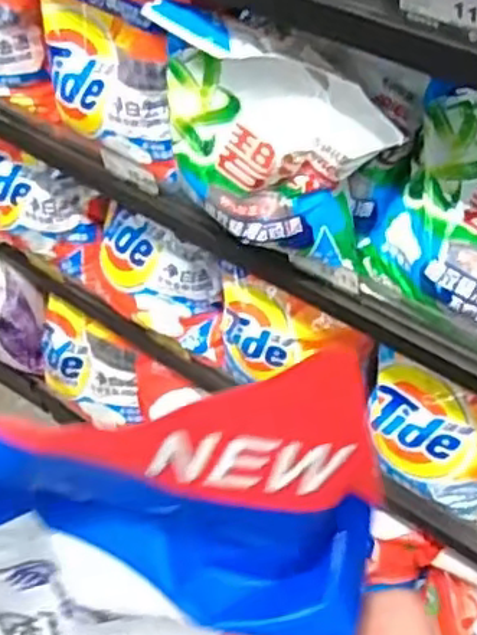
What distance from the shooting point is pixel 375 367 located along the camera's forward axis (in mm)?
1022

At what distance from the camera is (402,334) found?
843mm

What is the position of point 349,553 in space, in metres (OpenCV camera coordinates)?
(0.035, 0.075, 0.252)

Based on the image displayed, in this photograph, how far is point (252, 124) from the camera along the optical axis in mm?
797

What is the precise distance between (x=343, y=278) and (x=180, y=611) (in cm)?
62.3

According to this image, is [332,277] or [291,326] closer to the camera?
[332,277]

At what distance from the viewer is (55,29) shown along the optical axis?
953mm

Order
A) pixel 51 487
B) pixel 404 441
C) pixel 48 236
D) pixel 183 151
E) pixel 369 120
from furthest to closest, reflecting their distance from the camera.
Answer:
pixel 48 236, pixel 404 441, pixel 183 151, pixel 369 120, pixel 51 487

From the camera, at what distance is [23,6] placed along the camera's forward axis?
98.8 centimetres

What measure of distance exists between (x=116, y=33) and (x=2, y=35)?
200mm

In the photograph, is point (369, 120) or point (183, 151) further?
point (183, 151)

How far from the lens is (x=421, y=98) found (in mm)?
781

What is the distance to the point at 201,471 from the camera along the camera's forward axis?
220 millimetres

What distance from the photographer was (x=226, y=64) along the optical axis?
78.6 centimetres

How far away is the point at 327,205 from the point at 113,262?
49.7cm

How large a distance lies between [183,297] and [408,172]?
45.7cm

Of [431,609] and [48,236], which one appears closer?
[431,609]

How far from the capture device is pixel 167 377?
1.369 metres

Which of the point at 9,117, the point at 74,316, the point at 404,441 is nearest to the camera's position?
the point at 404,441

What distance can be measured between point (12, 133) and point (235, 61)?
52.9cm

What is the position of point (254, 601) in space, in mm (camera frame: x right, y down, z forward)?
(5, 90, 254)

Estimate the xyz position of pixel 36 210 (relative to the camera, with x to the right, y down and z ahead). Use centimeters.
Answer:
(-30.9, -16.2, 126.5)
